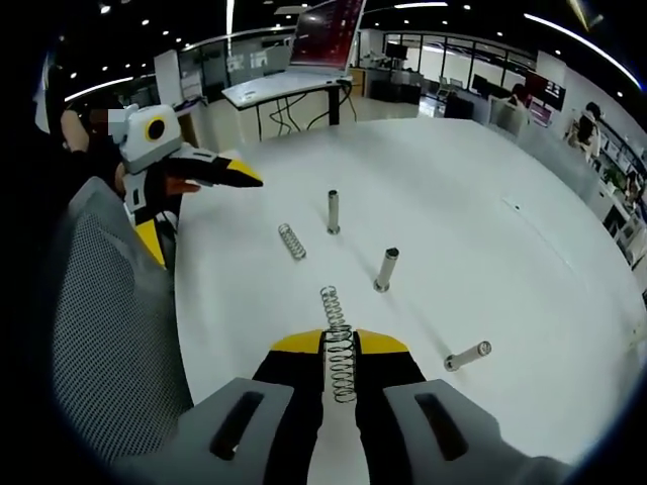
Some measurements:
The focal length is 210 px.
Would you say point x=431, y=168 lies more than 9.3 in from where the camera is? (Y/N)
Y
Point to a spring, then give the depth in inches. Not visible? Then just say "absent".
x=339, y=355, 4.1 in
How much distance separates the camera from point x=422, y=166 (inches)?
Point x=422, y=166 has a depth from the camera of 15.7 in.
